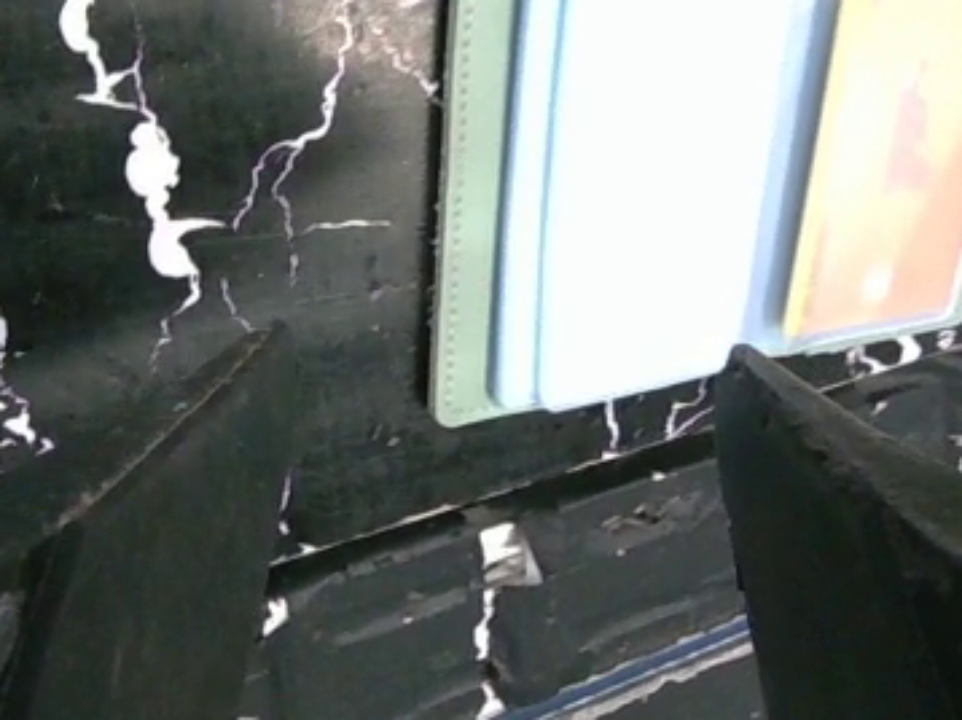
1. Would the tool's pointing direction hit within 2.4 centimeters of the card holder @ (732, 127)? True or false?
false
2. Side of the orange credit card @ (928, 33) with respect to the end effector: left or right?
right
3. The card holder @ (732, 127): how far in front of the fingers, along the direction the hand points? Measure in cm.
7.6
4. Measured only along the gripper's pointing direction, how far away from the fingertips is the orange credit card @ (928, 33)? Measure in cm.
10.4
